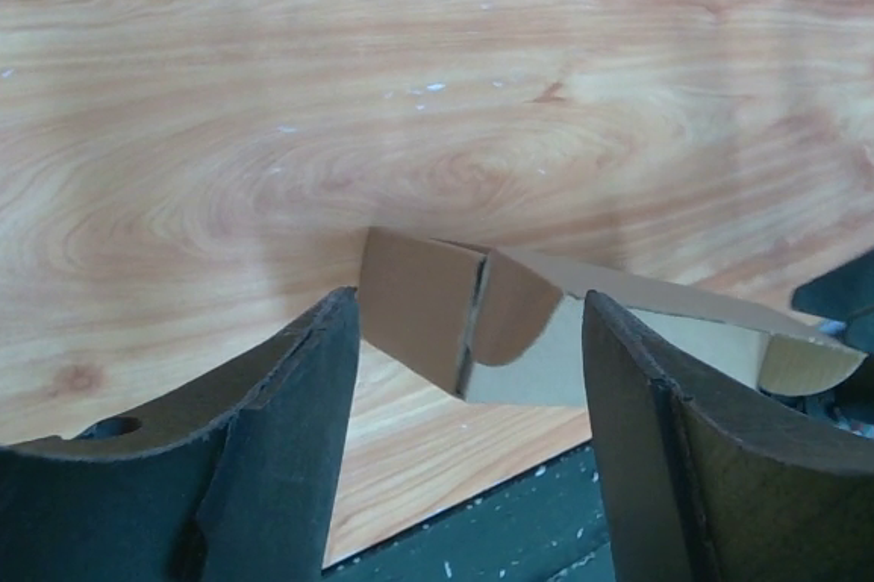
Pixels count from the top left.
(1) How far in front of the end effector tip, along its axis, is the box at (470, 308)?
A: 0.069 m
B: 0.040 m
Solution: B
